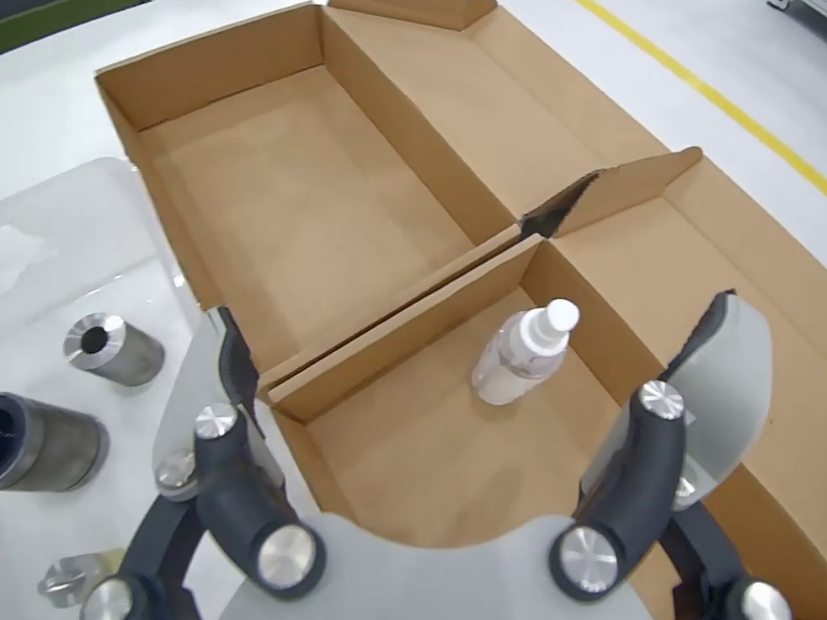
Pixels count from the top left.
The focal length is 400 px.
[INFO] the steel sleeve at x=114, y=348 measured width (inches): 1.5
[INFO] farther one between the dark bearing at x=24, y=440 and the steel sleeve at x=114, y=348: steel sleeve
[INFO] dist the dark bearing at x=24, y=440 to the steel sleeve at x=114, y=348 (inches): 2.6
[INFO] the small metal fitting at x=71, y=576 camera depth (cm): 19.4
